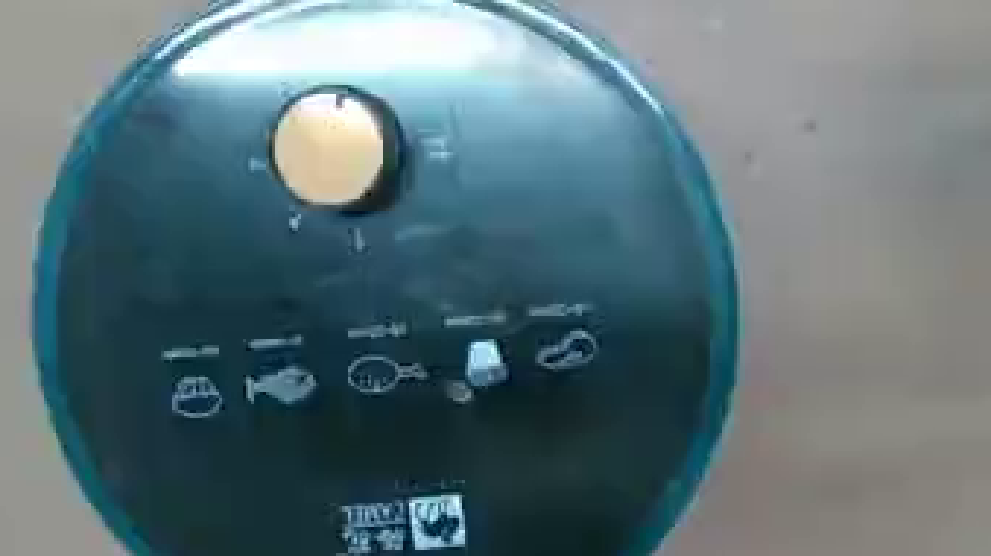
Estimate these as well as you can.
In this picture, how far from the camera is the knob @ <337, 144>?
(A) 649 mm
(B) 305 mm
B

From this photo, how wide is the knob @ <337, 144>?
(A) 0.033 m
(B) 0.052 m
A

